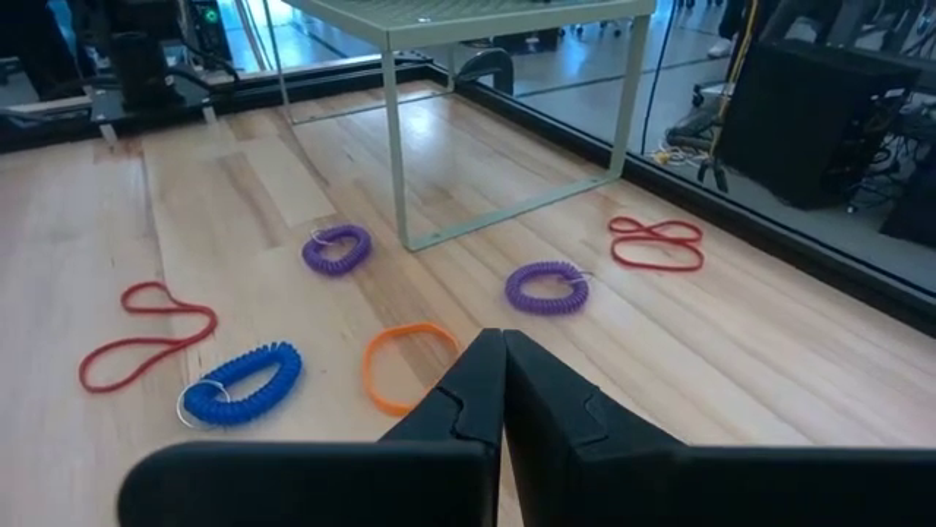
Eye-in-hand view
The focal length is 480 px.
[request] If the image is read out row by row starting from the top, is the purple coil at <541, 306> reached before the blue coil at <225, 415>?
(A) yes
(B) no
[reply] (A)
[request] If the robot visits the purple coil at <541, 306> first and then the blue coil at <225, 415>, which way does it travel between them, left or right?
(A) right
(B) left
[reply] (B)
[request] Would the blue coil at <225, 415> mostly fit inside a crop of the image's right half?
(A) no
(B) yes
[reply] (A)
